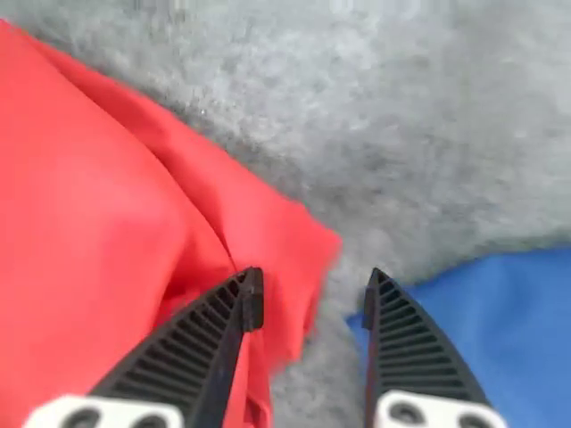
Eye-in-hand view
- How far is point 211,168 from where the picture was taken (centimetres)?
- 14.4 centimetres
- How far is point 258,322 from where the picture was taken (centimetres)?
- 12.5 centimetres
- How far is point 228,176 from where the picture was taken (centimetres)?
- 14.4 centimetres
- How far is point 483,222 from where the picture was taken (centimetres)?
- 19.2 centimetres
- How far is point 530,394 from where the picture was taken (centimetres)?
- 17.8 centimetres
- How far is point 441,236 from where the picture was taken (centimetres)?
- 19.0 centimetres
